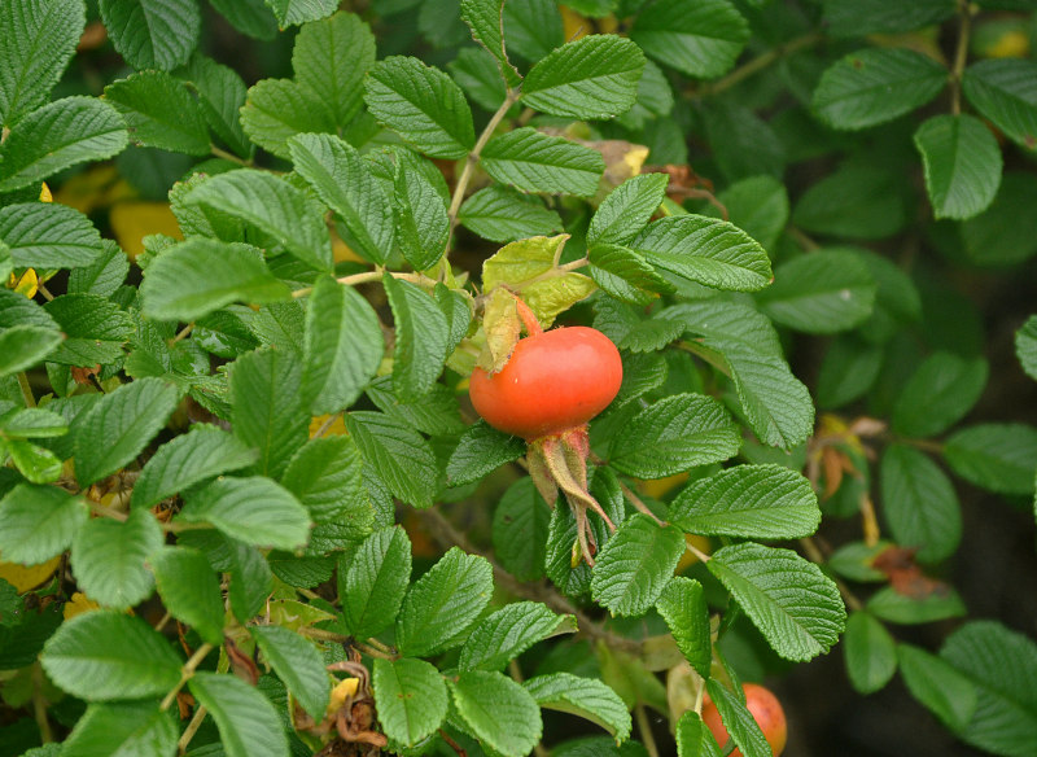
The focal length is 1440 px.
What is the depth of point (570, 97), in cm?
27.5
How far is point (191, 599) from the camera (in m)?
0.215
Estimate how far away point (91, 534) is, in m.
0.215
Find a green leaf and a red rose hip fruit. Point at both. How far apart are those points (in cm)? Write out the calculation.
Green leaf: at (748, 504), depth ≈ 26.1 cm
Red rose hip fruit: at (550, 383), depth ≈ 24.8 cm
Difference in the image plane ≈ 4.2 cm
Depth difference = 26.1 − 24.8 = 1.3 cm
Total distance = √(difference in the image plane² + depth difference²) = √(4.2² + 1.3²) = 4.4 cm
